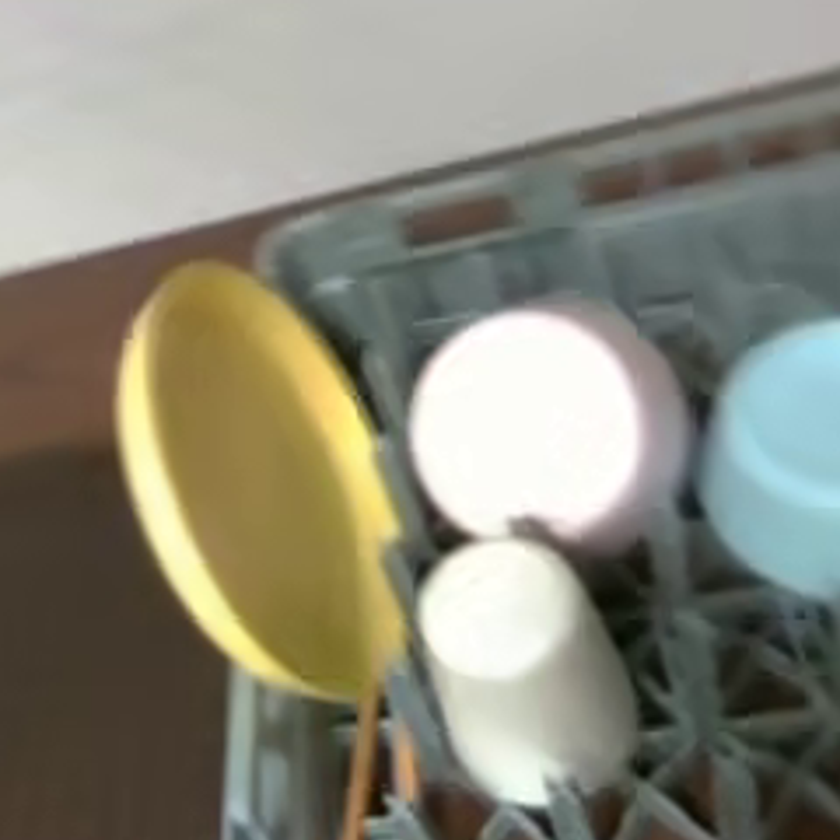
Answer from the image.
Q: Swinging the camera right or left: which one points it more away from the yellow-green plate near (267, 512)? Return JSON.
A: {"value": "right"}
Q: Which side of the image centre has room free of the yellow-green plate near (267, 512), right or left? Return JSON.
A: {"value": "right"}
